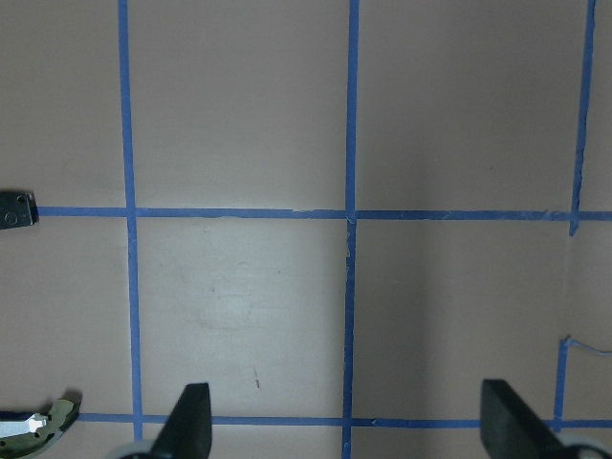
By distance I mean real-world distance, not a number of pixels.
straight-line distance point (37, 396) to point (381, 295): 16.2 inches
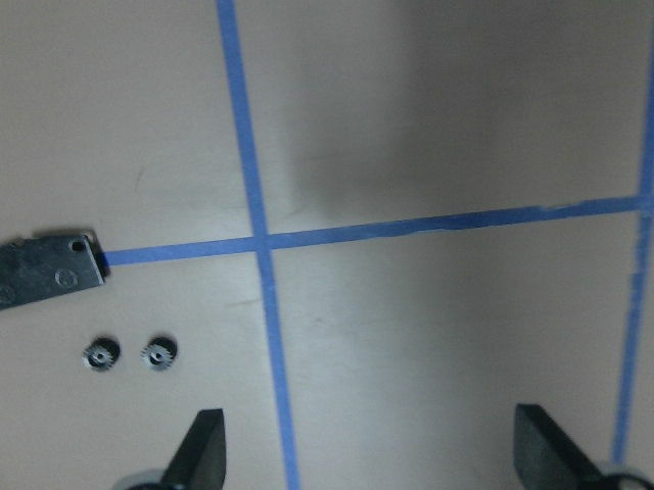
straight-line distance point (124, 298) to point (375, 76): 9.1 inches
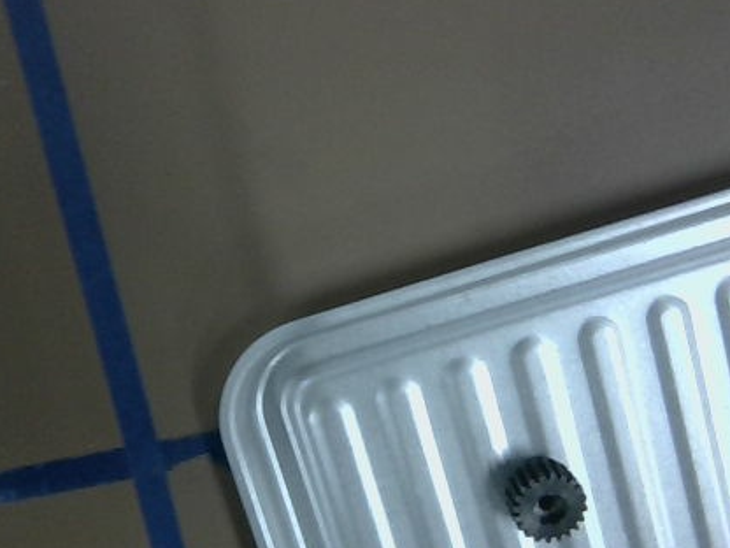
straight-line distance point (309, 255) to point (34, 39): 3.7 inches
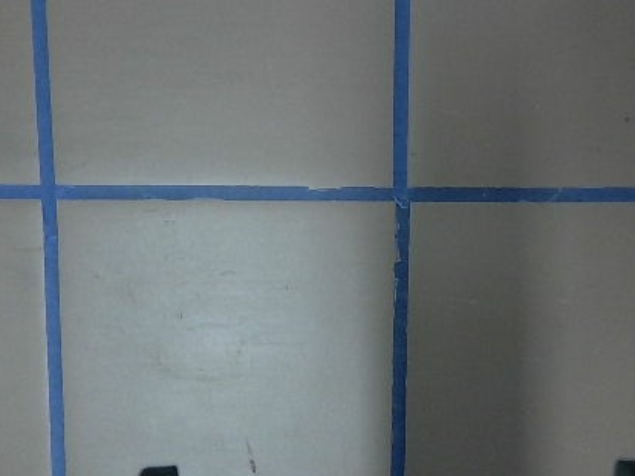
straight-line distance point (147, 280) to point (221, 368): 3.1 inches
